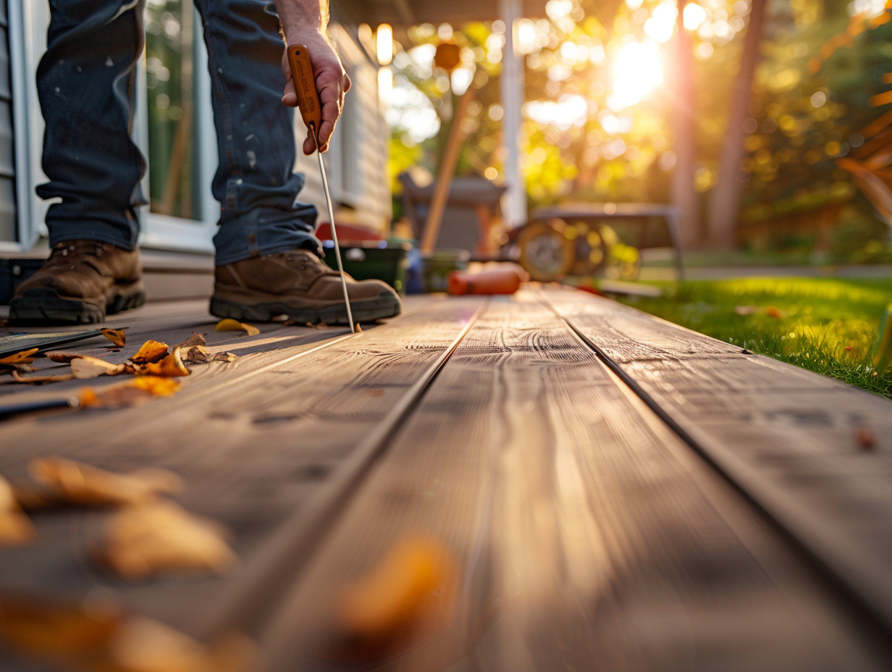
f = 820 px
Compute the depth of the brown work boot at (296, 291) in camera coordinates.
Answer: about 4.3 ft
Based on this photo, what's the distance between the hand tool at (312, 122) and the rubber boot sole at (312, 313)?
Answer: about 1.0 ft
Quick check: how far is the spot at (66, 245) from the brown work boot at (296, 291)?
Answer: about 1.3 ft
